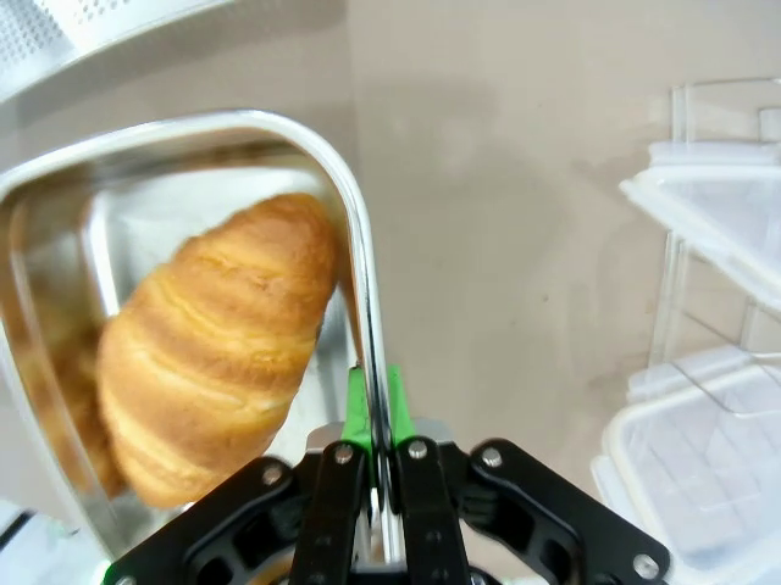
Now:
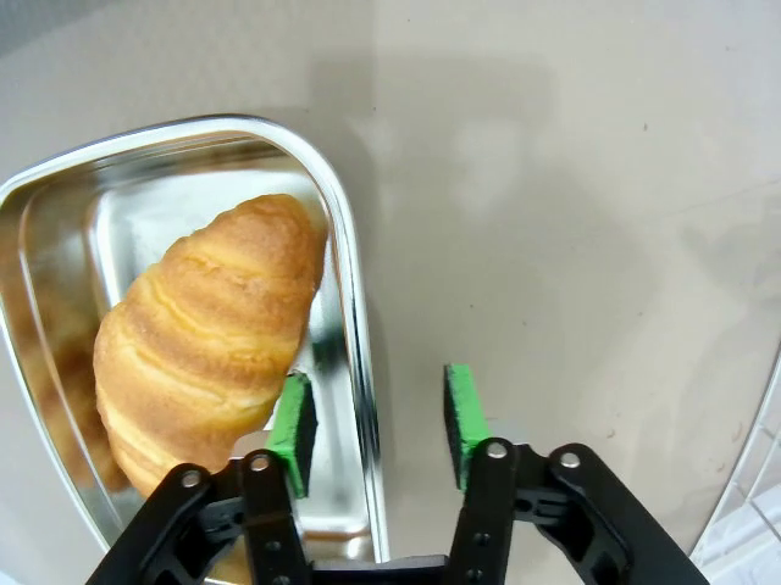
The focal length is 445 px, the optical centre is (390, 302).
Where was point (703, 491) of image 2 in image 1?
[631, 353]
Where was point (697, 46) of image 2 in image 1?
[578, 52]
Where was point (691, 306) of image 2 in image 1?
[587, 209]
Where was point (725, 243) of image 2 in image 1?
[607, 169]
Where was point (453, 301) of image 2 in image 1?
[437, 207]
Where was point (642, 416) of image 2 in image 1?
[566, 283]
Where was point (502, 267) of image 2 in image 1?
[463, 186]
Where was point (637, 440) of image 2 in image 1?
[566, 302]
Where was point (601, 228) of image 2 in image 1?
[520, 162]
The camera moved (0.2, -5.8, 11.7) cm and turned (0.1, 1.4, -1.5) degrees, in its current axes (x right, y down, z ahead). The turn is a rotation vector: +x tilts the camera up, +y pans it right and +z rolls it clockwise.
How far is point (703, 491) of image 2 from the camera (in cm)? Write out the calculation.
Same point in image 1: (631, 353)
Lens distortion: too large to triangulate
Depth ≈ 17.9 cm
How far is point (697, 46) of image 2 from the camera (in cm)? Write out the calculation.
Same point in image 1: (578, 52)
Lens distortion: too large to triangulate
Depth ≈ 11.6 cm
